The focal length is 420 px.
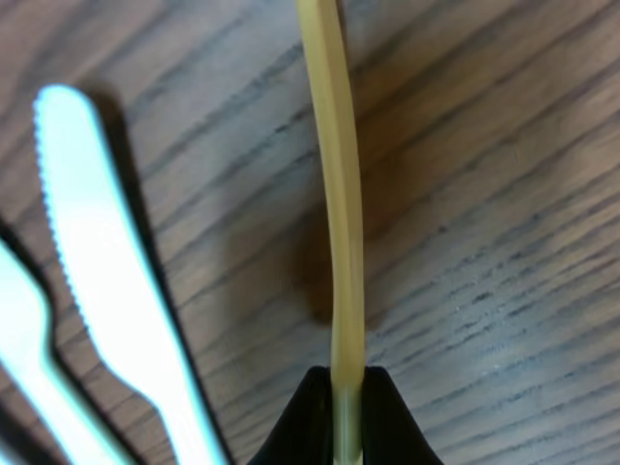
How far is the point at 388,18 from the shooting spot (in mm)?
82

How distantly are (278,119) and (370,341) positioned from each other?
0.194 ft

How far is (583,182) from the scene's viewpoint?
0.088m

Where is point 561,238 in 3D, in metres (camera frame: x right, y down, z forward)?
(0.058, 0.001, 0.092)

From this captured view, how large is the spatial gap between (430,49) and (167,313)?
0.088 meters

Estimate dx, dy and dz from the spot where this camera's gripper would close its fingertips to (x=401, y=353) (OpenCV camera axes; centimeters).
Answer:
(1.6, -0.3, 1.3)

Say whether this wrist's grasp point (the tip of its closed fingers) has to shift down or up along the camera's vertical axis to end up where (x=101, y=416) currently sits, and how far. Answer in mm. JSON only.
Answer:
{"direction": "down", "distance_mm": 19}

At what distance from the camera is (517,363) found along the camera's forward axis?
105 millimetres

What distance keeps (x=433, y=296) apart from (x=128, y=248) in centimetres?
7.4

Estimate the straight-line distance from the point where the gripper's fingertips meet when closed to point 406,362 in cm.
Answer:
2.2

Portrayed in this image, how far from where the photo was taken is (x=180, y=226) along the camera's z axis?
0.102m

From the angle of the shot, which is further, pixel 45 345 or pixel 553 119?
pixel 45 345

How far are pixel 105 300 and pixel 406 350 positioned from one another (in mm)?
77

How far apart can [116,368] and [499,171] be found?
0.357 feet

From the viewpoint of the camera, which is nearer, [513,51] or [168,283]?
[513,51]

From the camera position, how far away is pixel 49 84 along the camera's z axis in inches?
3.70

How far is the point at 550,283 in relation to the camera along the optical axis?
0.096m

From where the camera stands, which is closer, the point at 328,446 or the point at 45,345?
the point at 328,446

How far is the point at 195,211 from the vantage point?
0.329 feet

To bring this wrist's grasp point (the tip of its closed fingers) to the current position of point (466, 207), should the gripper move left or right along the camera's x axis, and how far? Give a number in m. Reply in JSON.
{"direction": "right", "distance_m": 0.028}

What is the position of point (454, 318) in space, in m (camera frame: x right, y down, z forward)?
(0.036, 0.022, 0.102)

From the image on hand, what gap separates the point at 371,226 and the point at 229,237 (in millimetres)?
34

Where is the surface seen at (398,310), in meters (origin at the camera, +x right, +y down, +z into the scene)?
(0.022, 0.020, 0.103)

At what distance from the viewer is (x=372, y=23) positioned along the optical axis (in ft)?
0.270

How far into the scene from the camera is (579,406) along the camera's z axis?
10.7 centimetres
